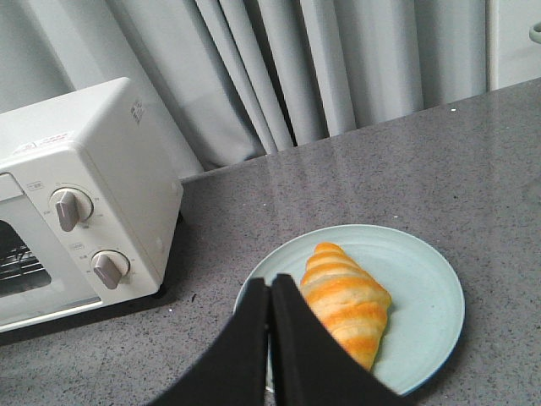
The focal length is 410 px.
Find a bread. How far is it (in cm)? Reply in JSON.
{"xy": [347, 303], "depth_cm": 33.3}
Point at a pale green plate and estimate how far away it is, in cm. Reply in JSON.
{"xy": [423, 288], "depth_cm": 37.3}
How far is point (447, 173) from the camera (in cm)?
51.4
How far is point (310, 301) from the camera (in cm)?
34.8
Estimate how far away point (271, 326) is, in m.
0.09
